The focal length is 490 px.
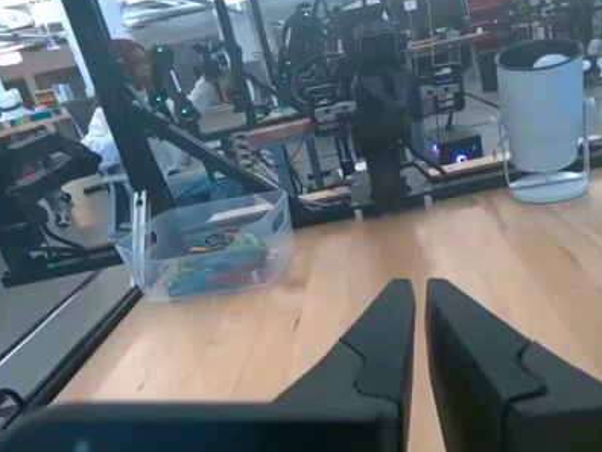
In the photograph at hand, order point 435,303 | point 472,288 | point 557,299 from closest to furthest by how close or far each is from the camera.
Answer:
point 435,303 < point 557,299 < point 472,288

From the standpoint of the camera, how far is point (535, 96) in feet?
1.907

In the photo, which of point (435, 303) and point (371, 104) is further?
point (371, 104)

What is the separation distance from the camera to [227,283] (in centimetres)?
62.3

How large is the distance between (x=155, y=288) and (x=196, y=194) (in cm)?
19.9

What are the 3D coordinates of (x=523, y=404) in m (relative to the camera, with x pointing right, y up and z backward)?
(0.027, -0.022, -0.057)

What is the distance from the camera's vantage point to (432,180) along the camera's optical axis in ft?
2.521

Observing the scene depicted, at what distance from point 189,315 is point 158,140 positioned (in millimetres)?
303

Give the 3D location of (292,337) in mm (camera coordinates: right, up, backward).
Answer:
(-7, -107, -483)

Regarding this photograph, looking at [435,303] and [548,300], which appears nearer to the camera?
[435,303]

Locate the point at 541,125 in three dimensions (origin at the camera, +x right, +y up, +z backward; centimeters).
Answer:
(30.8, 12.9, -59.7)

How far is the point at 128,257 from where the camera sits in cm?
65.7

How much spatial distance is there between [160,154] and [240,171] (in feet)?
0.413

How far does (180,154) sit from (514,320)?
561 mm

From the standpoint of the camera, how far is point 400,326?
0.262 feet

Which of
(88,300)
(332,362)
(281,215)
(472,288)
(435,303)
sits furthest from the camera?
(88,300)

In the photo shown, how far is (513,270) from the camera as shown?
0.485m

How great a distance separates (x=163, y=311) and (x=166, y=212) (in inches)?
8.08

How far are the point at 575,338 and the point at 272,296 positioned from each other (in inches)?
12.96

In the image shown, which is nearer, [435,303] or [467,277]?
[435,303]

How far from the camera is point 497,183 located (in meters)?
0.727

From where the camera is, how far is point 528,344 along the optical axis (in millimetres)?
70

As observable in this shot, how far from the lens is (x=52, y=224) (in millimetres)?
886
